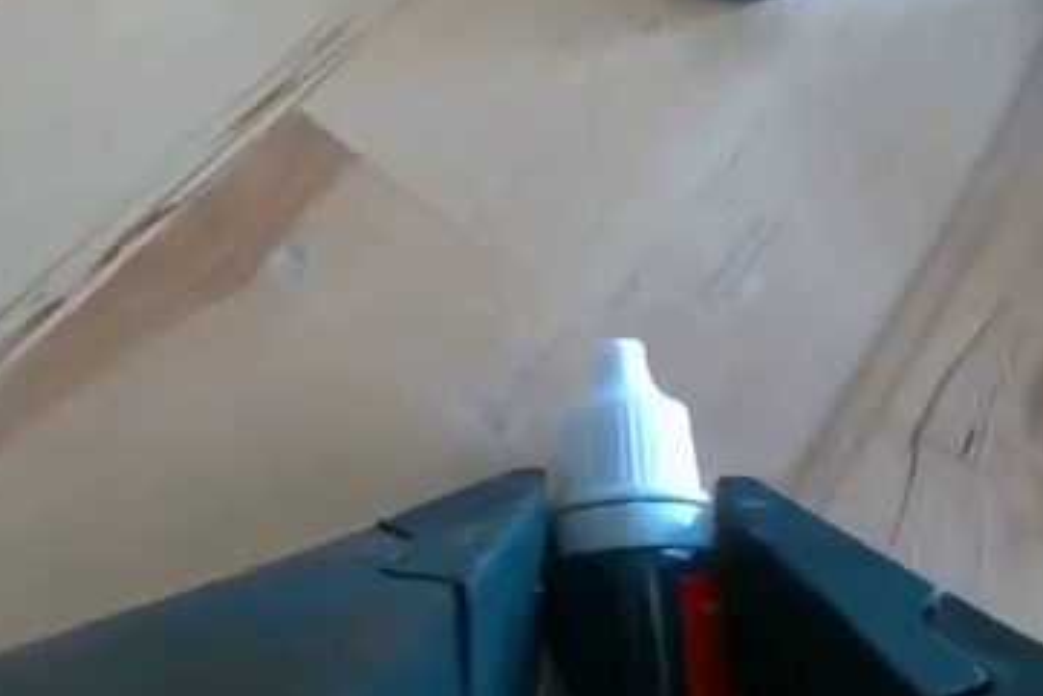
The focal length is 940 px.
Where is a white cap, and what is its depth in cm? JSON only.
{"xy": [628, 431], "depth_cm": 10.0}
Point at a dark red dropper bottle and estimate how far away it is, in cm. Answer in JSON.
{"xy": [628, 668], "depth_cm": 8.9}
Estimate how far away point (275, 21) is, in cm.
13.4
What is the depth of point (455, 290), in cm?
12.3
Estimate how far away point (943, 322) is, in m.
0.128
